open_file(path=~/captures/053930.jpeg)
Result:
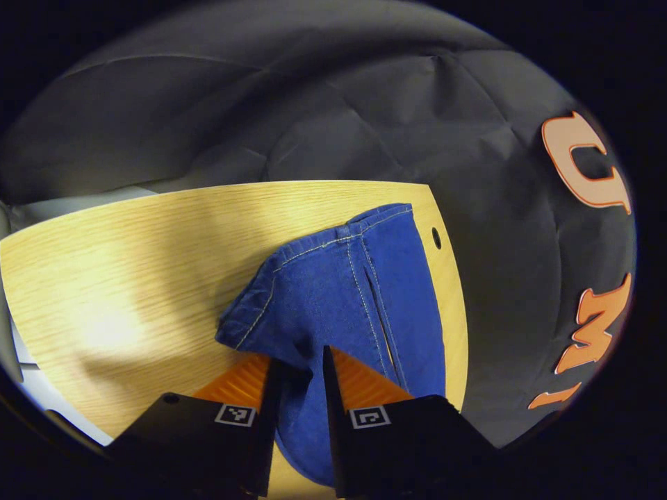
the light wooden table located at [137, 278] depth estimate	9 centimeters.
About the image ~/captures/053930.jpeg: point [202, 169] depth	63 centimeters.
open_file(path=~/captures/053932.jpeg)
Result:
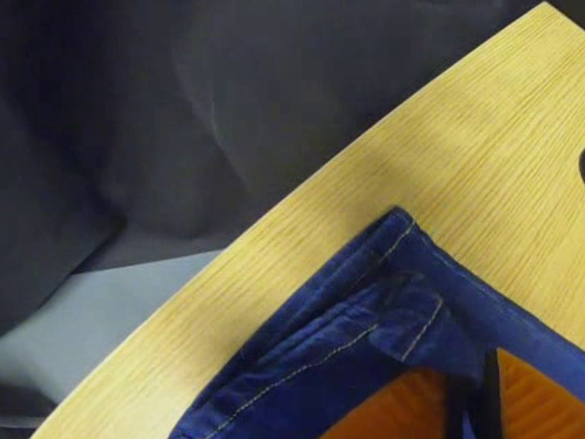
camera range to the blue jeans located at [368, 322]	19 centimeters.
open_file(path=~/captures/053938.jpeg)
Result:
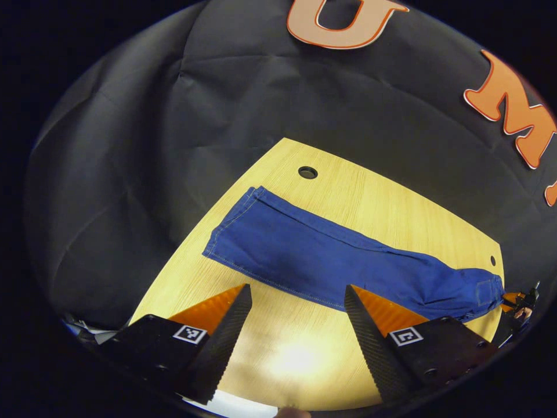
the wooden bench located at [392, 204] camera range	46 centimeters.
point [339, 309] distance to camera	27 centimeters.
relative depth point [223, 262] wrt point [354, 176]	-20 centimeters.
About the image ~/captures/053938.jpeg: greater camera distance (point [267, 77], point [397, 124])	Point [267, 77].
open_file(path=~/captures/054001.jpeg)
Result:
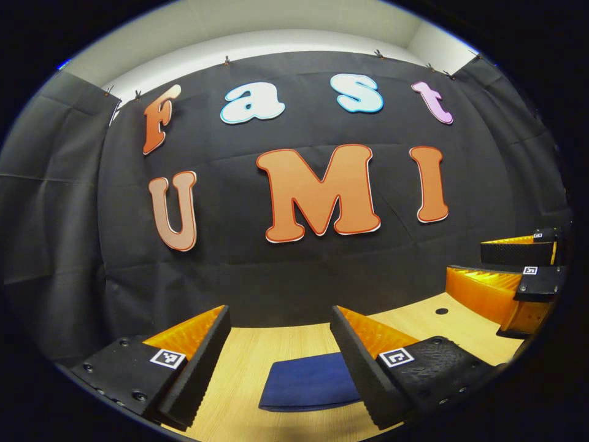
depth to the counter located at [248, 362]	42 centimeters.
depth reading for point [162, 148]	56 centimeters.
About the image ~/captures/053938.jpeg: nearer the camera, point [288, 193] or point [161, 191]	Point [288, 193].
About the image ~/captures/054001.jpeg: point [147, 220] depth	61 centimeters.
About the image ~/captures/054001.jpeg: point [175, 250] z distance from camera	61 centimeters.
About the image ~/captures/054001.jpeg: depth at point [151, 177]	58 centimeters.
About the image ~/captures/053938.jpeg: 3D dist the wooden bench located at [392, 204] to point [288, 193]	30 centimeters.
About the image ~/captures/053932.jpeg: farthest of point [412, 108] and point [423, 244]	Point [412, 108].
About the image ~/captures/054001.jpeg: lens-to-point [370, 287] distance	61 centimeters.
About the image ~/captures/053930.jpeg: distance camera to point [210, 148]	53 centimeters.
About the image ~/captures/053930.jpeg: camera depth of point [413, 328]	26 centimeters.
